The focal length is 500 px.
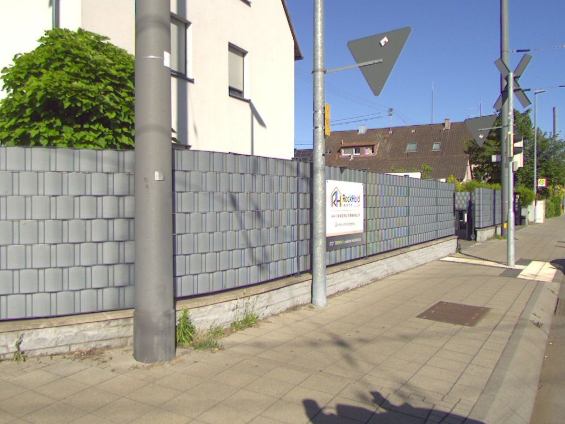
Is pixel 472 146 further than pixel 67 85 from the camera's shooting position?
Yes

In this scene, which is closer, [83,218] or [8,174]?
[8,174]

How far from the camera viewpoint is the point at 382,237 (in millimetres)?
9438

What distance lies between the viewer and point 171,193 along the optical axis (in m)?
4.74

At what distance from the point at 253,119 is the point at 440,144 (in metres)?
49.6

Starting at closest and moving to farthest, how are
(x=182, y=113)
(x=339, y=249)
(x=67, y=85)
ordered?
1. (x=67, y=85)
2. (x=339, y=249)
3. (x=182, y=113)

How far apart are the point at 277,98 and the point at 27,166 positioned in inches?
509

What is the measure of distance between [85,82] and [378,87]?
353cm

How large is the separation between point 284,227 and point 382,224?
144 inches

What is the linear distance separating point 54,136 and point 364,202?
503 centimetres

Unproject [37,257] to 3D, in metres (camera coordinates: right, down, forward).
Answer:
(-2.07, 0.37, 4.01)

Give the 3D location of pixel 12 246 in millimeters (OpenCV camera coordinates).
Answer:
(-2254, 282, 3933)

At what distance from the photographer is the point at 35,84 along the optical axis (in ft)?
17.4

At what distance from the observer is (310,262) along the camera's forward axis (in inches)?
268

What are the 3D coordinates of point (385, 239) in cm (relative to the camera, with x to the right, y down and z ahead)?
(186, 48, 953)

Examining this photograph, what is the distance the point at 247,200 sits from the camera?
5515 mm

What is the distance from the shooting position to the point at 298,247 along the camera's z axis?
6478mm

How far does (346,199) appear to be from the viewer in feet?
25.9

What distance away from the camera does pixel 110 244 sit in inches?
171

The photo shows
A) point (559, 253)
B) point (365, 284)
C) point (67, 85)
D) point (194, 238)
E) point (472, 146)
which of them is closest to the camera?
point (194, 238)

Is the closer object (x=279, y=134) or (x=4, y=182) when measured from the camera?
(x=4, y=182)

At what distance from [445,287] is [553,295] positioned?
1659 mm

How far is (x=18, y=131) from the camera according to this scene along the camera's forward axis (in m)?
5.63
